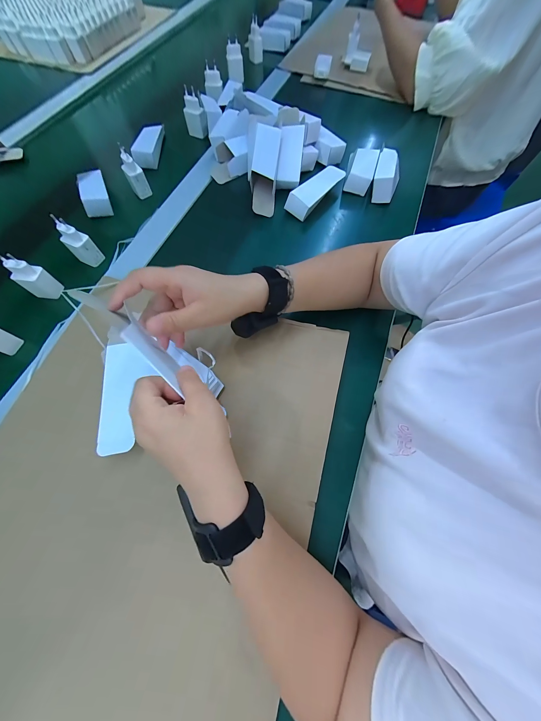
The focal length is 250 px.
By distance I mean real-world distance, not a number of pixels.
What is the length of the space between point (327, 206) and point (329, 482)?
48.1 centimetres

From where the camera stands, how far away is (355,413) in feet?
1.066

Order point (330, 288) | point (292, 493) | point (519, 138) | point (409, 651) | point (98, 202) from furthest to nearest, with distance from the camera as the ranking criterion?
point (519, 138)
point (98, 202)
point (330, 288)
point (292, 493)
point (409, 651)

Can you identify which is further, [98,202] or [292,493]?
[98,202]

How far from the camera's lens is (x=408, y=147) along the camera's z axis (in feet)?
2.134

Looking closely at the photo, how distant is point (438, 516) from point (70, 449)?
1.917ft

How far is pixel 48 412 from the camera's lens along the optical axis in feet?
1.528

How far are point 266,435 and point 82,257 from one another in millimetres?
418

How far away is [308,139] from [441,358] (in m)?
0.503

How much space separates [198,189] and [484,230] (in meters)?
0.559

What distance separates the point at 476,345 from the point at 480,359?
11mm

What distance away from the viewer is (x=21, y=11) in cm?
64.8

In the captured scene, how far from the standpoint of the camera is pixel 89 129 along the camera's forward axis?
82.8cm

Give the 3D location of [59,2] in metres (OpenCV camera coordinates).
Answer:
(-0.567, -0.961, 0.662)

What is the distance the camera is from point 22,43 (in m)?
0.692

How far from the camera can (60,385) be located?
1.598ft

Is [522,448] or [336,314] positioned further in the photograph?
[336,314]

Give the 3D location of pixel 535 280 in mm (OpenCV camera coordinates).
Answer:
(173, -52, 161)

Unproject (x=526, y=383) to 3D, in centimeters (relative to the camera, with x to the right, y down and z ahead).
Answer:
(15.4, 1.4, 14.8)

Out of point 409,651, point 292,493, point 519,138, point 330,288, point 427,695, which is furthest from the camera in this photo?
point 519,138

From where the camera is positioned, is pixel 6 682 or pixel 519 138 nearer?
pixel 6 682

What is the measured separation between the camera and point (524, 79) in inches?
21.01

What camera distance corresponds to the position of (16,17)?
65.1 centimetres
